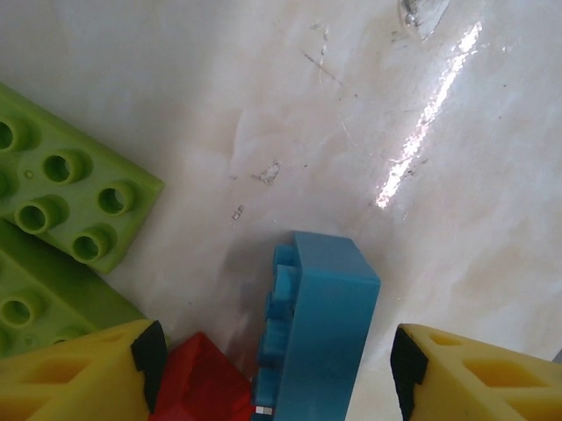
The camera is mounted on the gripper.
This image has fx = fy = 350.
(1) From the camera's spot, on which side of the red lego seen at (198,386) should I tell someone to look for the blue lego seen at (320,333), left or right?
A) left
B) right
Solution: B
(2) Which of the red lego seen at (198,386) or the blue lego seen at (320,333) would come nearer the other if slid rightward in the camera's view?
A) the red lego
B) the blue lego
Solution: A
